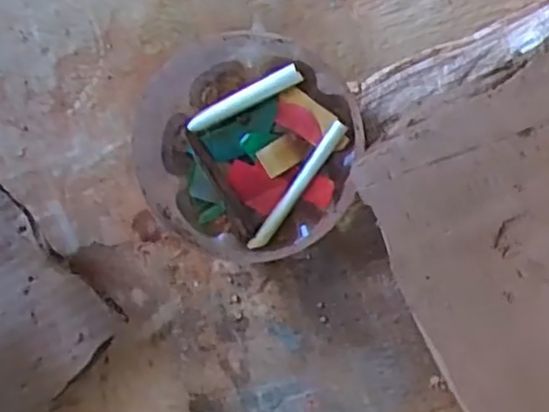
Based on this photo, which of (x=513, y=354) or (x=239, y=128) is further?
(x=239, y=128)

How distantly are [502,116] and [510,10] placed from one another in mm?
494

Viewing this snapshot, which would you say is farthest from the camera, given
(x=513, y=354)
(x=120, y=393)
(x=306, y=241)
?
(x=120, y=393)

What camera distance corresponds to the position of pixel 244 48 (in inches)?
29.47

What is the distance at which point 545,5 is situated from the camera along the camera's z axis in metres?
0.74

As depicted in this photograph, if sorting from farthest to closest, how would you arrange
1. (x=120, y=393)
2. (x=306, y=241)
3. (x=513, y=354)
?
(x=120, y=393), (x=306, y=241), (x=513, y=354)

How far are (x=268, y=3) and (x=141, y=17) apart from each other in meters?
0.16

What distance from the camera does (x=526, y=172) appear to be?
321 mm

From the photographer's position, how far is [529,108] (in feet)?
1.05

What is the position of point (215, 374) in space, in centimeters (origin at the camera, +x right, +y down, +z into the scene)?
(-7.0, 20.0, 79.2)

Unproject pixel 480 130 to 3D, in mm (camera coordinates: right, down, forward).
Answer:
(103, -38, 326)

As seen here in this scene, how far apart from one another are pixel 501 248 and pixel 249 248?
1.482 ft

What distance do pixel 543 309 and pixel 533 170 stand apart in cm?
6.9

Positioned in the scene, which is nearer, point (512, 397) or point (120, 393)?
point (512, 397)

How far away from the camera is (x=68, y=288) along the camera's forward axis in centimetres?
73.2

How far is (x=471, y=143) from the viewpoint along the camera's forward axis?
327mm

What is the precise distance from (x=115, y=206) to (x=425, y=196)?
0.56m

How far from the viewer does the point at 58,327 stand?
2.465ft

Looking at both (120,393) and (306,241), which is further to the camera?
(120,393)

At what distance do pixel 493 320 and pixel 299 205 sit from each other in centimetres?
44.4

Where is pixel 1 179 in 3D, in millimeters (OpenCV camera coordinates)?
(-321, -31, 804)

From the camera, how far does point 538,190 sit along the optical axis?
320 mm

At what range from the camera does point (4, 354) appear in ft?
2.52
